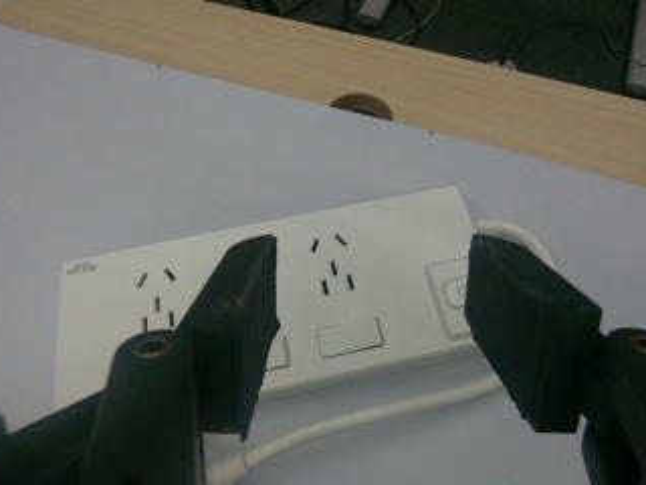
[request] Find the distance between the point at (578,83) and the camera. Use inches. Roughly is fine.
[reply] Approx. 42 inches
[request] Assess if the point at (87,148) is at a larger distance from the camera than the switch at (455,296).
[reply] Yes
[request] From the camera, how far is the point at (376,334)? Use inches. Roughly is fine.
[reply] Approx. 8 inches
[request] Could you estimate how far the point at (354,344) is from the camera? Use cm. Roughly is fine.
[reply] Approx. 20 centimeters
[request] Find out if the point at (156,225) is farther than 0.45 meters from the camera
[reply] No
